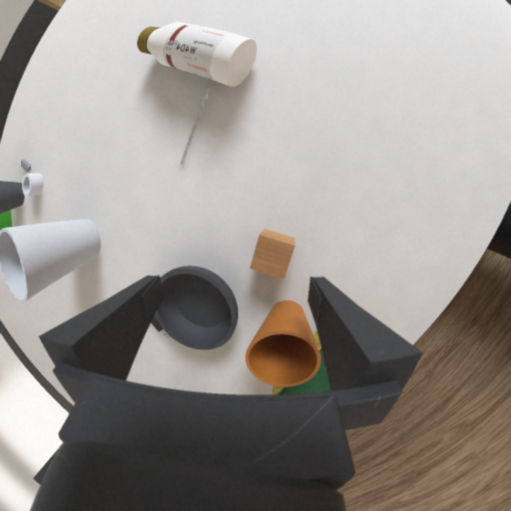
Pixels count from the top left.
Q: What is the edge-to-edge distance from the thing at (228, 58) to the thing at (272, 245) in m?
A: 0.123
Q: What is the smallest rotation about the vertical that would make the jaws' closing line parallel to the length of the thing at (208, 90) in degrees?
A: 71
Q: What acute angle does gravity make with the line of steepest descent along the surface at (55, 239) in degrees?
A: 6
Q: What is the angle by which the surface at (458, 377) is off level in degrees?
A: 90
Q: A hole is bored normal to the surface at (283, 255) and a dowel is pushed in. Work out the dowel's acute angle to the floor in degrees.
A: 90
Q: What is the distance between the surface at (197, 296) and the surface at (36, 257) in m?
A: 0.160
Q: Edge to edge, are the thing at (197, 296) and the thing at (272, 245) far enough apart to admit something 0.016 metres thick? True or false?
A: True
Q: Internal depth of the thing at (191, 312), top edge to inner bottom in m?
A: 0.023
